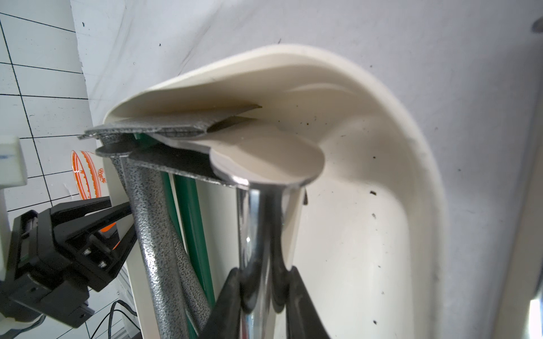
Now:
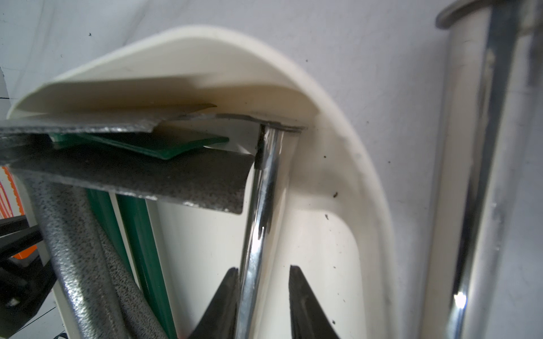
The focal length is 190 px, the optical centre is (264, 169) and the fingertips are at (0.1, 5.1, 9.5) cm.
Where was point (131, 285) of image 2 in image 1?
[186, 262]
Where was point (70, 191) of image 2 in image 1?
[154, 179]
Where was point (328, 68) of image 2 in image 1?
[394, 74]
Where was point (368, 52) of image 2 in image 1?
[442, 57]
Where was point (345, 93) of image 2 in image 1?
[412, 98]
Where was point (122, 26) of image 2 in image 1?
[189, 37]
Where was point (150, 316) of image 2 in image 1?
[199, 292]
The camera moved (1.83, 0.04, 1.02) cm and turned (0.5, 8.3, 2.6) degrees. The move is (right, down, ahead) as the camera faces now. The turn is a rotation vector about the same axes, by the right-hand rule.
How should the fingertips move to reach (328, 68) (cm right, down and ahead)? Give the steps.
In image 1: (394, 74)
Lens distortion: small
With the camera's turn undone = (394, 74) rotated by (-0.5, -8.3, -2.6) degrees = (353, 79)
Disparity in x = 353 − 328 = 25 px
Pixels from centre = 353 − 264 = 89 px
Depth = (focal length × move right − pixels from centre × move ahead) / disparity = (190 × 1.83 − 89 × 1.02) / 25 = (347.7 − 90.78) / 25 = 256.92 / 25 = 10.3 cm
Right of the camera ≈ 3.5 cm
Down from the camera ≈ -5.1 cm
Offset = (right, down, depth) − fingertips = (3.5, -5.1, 10.3) − (0.1, 5.1, 9.5) = (3.4, -10.2, 0.8) cm
Would closing now pinch that exact spot? no
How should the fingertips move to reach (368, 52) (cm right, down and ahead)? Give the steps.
In image 1: (442, 57)
Lens distortion: small
With the camera's turn undone = (442, 57) rotated by (-0.5, -8.3, -2.6) degrees = (391, 65)
Disparity in x = 391 − 368 = 23 px
Pixels from centre = 391 − 264 = 127 px
Depth = (focal length × move right − pixels from centre × move ahead) / disparity = (190 × 1.83 − 127 × 1.02) / 23 = (347.7 − 129.54) / 23 = 218.16 / 23 = 9.5 cm
Right of the camera ≈ 5.2 cm
Down from the camera ≈ -5.5 cm
Offset = (right, down, depth) − fingertips = (5.2, -5.5, 9.5) − (0.1, 5.1, 9.5) = (5.1, -10.6, 0.0) cm
Would closing now pinch that exact spot? no
